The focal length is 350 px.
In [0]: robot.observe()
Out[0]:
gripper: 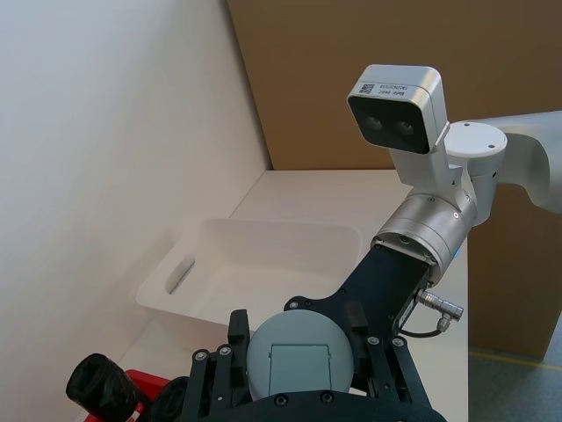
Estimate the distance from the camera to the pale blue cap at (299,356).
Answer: The z-distance from the camera to the pale blue cap at (299,356) is 16.0 cm.
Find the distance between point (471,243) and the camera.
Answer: From the lens, point (471,243) is about 88.0 cm away.
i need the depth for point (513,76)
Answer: Point (513,76) lies at roughly 61.4 cm from the camera.
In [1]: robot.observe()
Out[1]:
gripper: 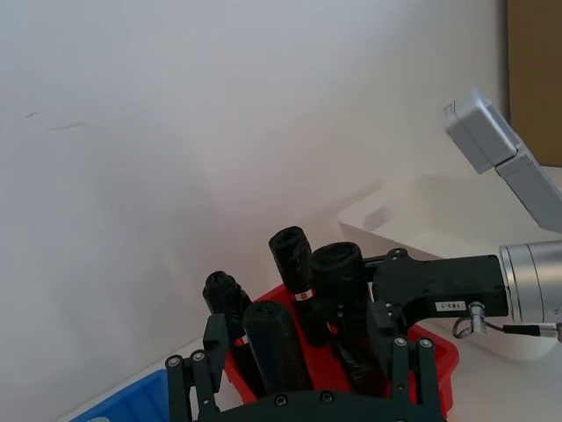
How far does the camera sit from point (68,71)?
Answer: In this image, the depth of point (68,71) is roughly 40.4 cm.
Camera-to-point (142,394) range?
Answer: The depth of point (142,394) is 38.1 cm.
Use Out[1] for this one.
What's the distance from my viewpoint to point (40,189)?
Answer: The z-distance from the camera to point (40,189) is 41.2 cm.
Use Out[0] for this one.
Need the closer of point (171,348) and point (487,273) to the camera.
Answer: Checking point (171,348) against point (487,273), the one with less depth is point (171,348).
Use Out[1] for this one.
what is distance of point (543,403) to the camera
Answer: The distance between the camera and point (543,403) comes out to 31.5 cm.
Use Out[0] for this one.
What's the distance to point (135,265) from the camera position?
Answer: Point (135,265) appears at a camera distance of 57.9 cm.
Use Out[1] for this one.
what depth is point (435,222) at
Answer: Point (435,222) is at a depth of 60.4 cm.
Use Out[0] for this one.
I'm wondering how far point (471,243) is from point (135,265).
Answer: Between point (135,265) and point (471,243), the distance is 78.9 cm.
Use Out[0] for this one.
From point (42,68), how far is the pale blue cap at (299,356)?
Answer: The 3D distance between point (42,68) and the pale blue cap at (299,356) comes to 48.0 cm.
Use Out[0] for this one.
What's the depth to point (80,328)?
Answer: From the lens, point (80,328) is about 49.4 cm away.
